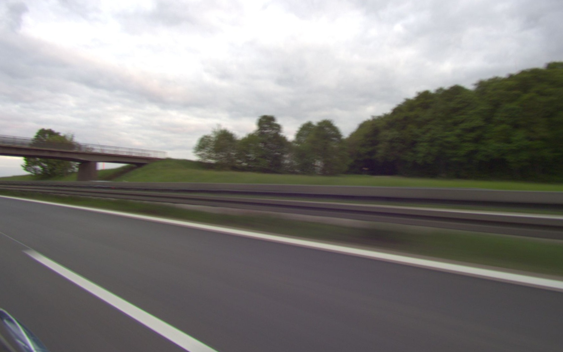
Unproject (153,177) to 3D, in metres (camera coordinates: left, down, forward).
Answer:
(19.59, 0.17, 51.50)

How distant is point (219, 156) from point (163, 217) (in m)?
53.3

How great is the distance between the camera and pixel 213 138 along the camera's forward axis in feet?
220

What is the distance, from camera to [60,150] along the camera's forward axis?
2011 inches

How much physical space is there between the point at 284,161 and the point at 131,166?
1272 inches

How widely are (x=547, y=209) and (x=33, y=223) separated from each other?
14.2 m

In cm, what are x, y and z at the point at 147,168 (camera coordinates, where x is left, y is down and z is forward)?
(2314, -123, 5839)

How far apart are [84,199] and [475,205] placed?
20276 mm

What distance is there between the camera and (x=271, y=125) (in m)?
75.2

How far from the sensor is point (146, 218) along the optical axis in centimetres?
1166

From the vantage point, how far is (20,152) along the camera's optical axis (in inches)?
1883

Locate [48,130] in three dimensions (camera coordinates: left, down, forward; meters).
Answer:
(54.41, -10.38, 79.32)

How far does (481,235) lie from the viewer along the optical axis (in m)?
6.86

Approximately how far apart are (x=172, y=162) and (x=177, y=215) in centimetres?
5332

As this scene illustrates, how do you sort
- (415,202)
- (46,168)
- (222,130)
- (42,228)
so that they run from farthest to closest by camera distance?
(46,168) > (222,130) > (42,228) > (415,202)

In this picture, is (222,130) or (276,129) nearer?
(222,130)

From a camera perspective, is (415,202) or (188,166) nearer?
(415,202)

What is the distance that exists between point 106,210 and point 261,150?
57230 millimetres

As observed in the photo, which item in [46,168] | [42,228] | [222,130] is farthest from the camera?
[46,168]

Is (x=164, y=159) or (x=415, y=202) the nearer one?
(x=415, y=202)

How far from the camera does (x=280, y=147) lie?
253ft

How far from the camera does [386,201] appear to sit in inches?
353

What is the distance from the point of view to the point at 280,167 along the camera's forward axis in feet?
253
